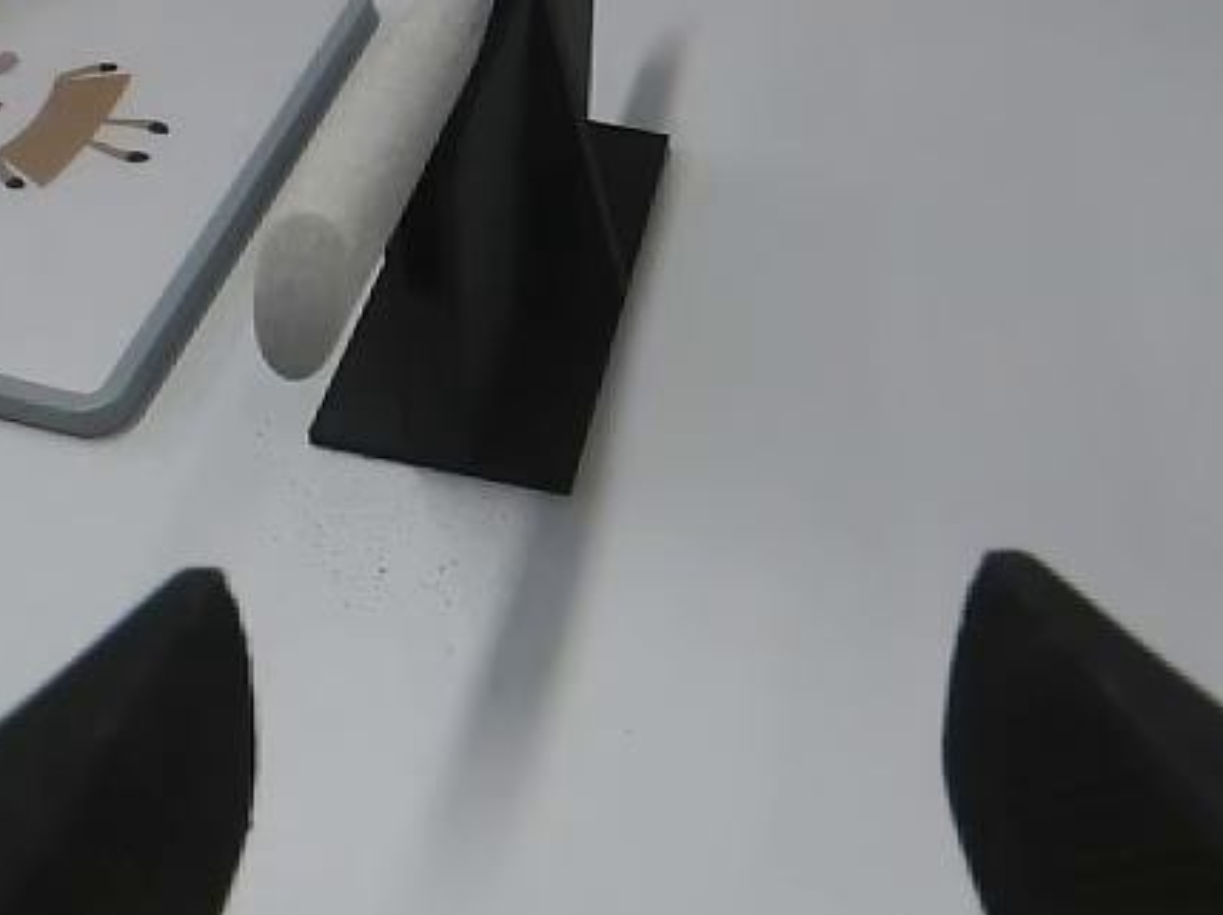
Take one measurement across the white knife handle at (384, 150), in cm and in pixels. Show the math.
Real size ≈ 2.3 cm
Edges: (323, 120), (422, 169)
Apparent size = sqrt((422 - 323)^2 + (169 - 120)^2) = 110 px
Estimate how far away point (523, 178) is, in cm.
39.7
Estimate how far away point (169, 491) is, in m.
0.40
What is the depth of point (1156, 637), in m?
0.38
